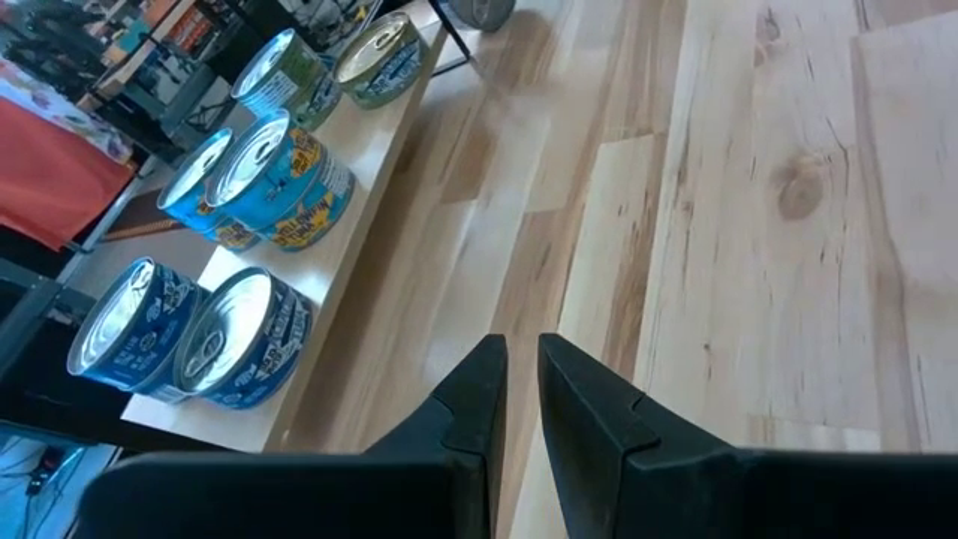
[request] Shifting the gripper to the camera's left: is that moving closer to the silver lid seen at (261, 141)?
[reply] yes
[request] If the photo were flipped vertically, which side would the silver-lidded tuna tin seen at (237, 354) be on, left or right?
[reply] left
